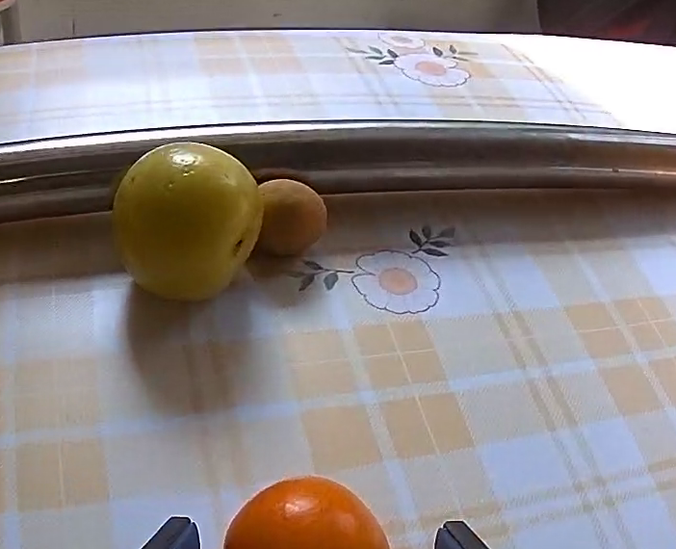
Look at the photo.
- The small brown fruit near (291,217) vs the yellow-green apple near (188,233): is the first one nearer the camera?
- no
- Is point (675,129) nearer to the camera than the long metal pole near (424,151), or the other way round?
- the long metal pole near (424,151)
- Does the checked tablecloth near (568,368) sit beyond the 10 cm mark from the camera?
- yes
